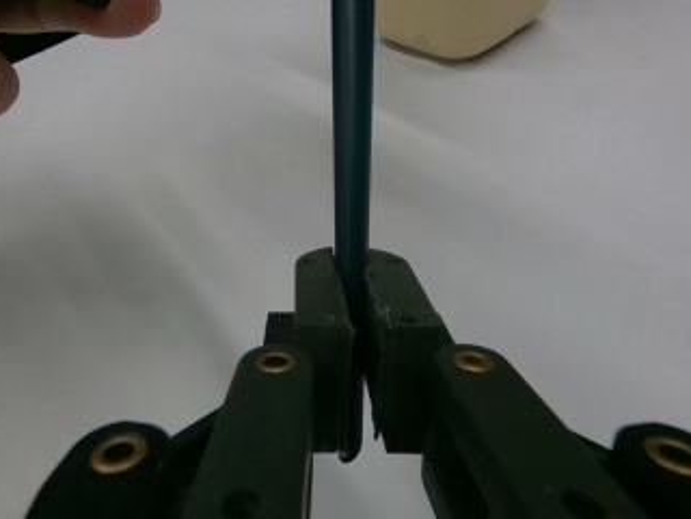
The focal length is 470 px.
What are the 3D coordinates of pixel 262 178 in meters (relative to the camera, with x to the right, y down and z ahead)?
(-0.041, -0.040, 0.227)

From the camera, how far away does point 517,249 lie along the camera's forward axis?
0.584 ft

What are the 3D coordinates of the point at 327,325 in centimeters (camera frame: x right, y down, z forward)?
(-0.3, 1.1, 7.6)

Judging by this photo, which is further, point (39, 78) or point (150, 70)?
point (39, 78)

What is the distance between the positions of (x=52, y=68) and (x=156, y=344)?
317mm

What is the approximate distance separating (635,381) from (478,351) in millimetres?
94

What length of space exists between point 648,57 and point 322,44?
0.18 meters

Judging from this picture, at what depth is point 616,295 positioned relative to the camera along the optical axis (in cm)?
16.0

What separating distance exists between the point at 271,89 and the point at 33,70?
0.773ft

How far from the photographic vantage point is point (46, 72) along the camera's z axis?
14.18 inches

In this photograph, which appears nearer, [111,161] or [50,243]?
[50,243]

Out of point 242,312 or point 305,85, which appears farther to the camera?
point 305,85

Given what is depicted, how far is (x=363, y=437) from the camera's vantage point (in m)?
0.13

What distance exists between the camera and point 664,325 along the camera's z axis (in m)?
0.15

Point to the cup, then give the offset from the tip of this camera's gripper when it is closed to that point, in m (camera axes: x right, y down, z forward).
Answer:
[461,29], offset (0.059, -0.125, 0.134)

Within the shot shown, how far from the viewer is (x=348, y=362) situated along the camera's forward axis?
0.08 meters

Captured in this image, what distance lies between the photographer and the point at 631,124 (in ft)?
0.71

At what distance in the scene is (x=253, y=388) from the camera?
0.209ft
